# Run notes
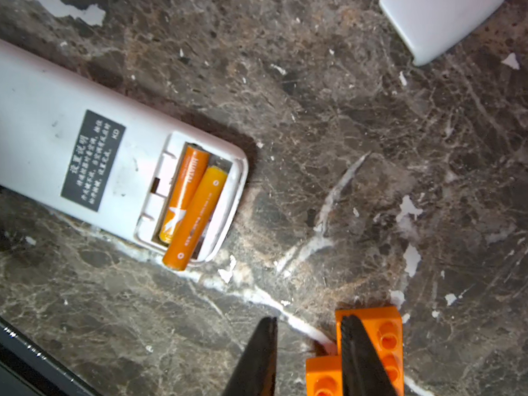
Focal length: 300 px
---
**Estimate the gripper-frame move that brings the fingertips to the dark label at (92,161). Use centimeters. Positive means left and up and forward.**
(8.8, 3.0, 5.2)

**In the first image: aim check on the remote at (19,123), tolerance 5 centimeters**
No

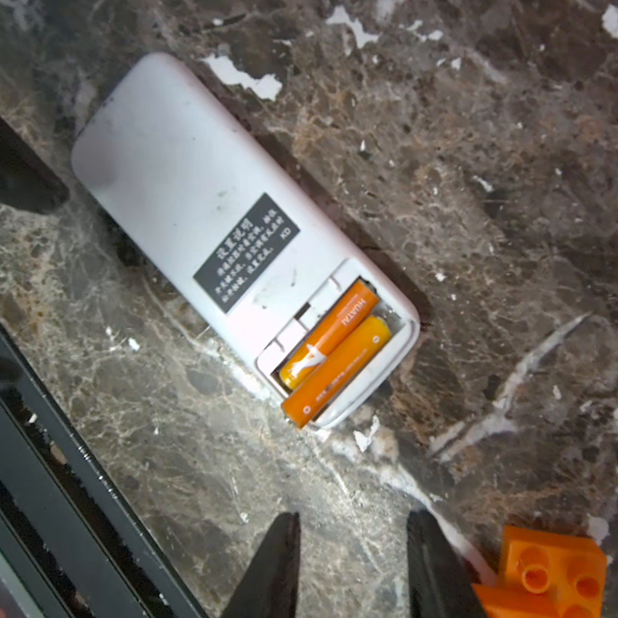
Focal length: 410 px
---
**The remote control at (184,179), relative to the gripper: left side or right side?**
left

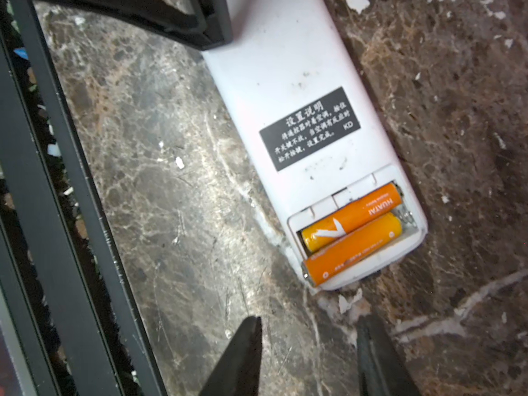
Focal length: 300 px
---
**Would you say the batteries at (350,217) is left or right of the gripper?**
right

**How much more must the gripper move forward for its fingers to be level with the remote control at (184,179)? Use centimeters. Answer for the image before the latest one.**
8.0

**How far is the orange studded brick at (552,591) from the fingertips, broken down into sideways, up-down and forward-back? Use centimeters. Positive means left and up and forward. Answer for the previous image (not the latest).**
(-6.9, -5.3, 1.8)

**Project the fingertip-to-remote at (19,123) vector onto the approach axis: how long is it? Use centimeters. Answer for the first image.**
5.7

